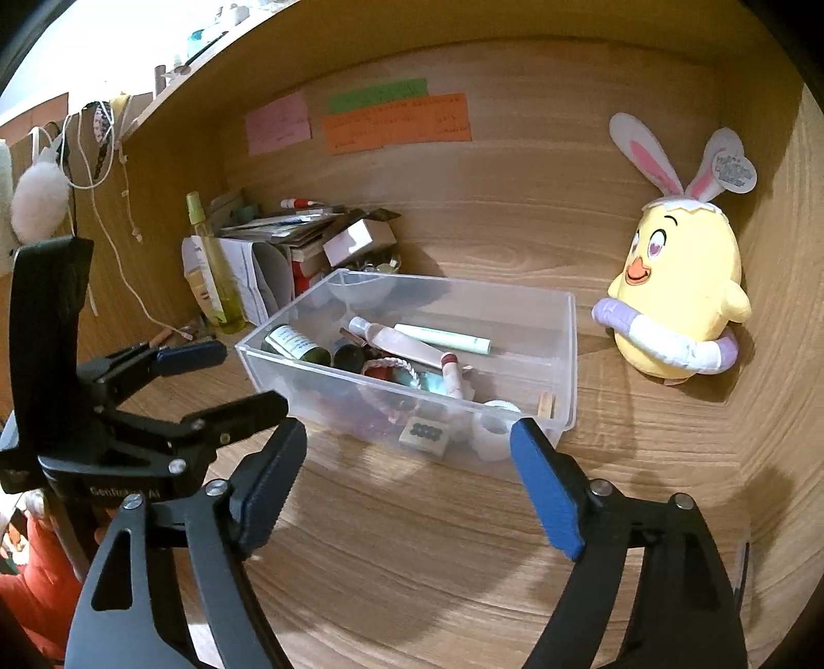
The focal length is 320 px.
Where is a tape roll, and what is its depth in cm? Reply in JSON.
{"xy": [495, 430], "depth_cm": 17.4}
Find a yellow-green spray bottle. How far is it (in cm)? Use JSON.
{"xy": [211, 268], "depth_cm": 37.8}
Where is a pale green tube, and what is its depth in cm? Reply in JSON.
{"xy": [443, 337], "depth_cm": 33.0}
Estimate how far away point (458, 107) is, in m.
0.304
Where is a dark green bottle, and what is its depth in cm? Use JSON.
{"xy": [296, 345], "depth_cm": 25.1}
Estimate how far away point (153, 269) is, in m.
0.401
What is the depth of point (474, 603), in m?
0.134
